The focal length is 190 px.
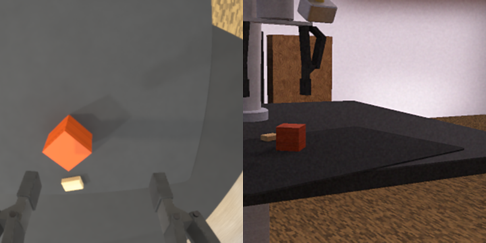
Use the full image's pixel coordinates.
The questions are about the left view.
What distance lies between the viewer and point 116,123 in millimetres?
224

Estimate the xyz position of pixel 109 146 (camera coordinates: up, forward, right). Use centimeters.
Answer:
(-3.1, 23.8, -1.5)

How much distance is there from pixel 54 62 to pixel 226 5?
1.092 metres

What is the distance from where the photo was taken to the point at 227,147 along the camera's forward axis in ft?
0.894

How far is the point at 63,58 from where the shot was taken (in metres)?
0.181

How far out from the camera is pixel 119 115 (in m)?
0.219

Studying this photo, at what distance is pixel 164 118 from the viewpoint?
22.9cm

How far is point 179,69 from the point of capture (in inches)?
7.97

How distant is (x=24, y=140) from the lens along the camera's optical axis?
219 millimetres

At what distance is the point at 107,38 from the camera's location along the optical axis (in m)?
0.178

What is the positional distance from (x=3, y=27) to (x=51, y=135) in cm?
13.2

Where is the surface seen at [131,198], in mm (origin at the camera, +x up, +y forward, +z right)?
(-126, 296, 18)

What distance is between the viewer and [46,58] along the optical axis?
0.583ft

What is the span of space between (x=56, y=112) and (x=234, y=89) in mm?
230

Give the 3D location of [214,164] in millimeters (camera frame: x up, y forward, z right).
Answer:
(-69, 286, 154)
